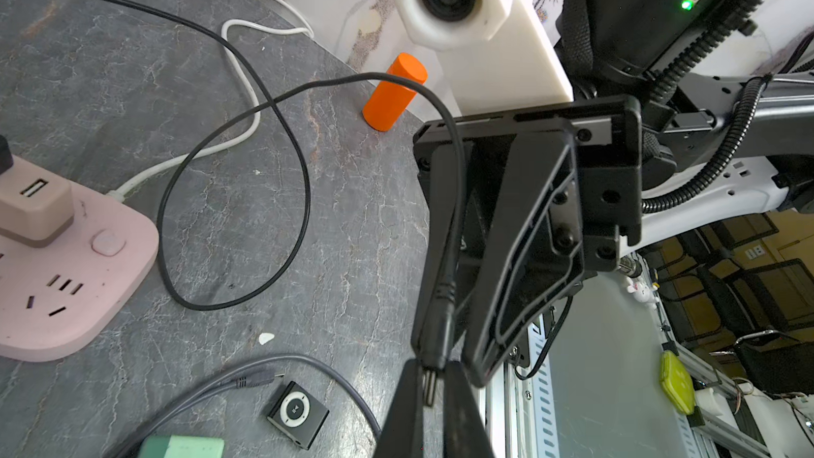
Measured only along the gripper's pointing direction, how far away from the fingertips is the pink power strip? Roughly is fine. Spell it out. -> one hundred five millimetres
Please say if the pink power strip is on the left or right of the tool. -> left
